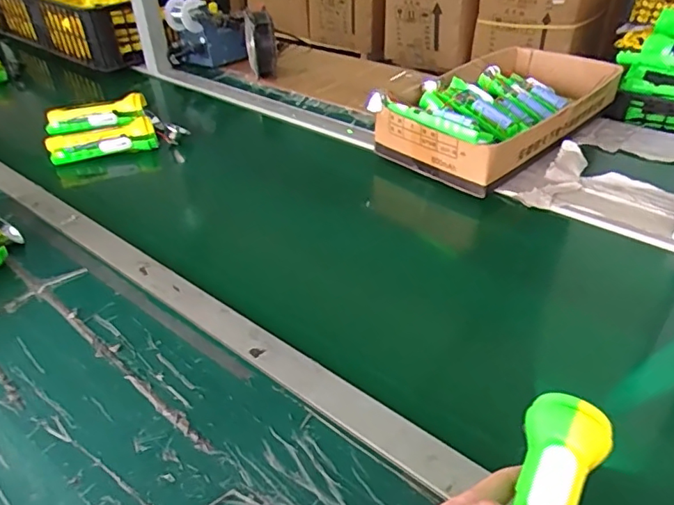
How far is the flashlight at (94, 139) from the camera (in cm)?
83.0
